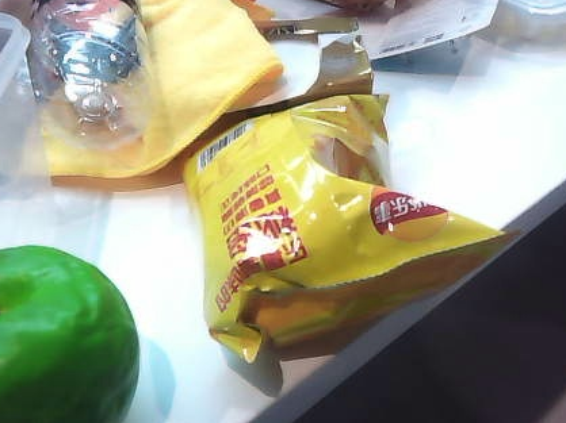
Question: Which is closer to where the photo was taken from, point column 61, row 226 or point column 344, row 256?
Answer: Point column 344, row 256.

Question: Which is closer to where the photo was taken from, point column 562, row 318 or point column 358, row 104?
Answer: Point column 358, row 104.

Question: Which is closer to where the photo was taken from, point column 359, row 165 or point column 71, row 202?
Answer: Point column 359, row 165.

